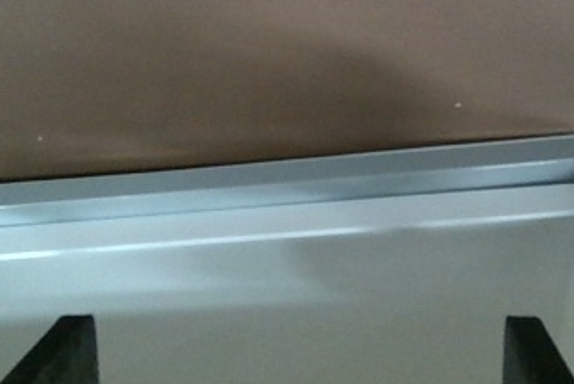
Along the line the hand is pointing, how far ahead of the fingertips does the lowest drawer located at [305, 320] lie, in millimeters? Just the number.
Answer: 48
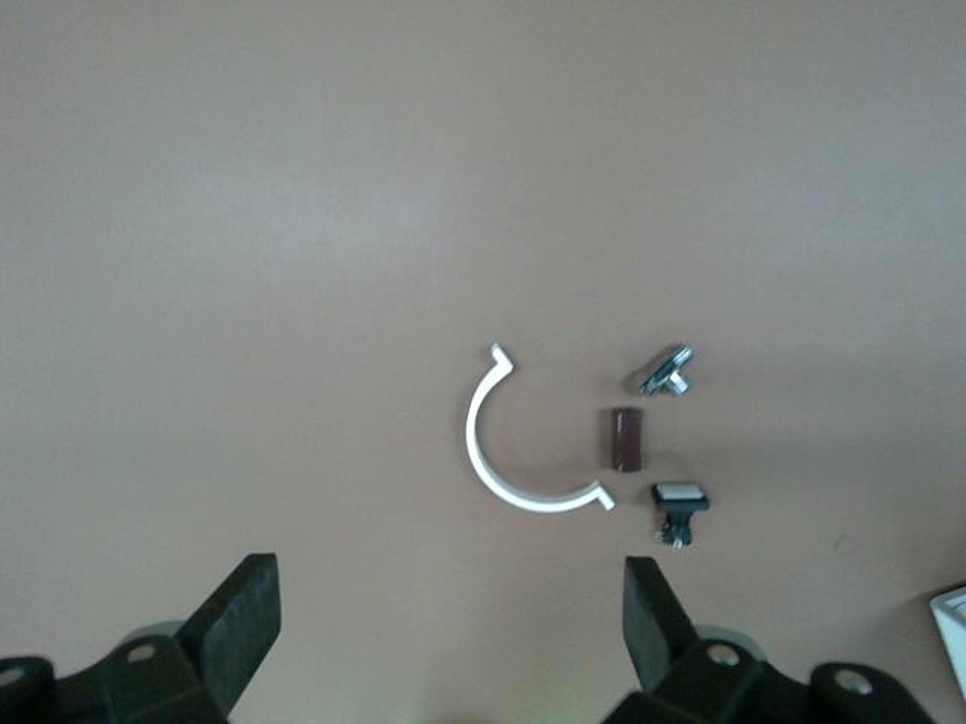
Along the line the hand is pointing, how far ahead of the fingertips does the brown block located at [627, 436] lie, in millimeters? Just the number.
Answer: 407
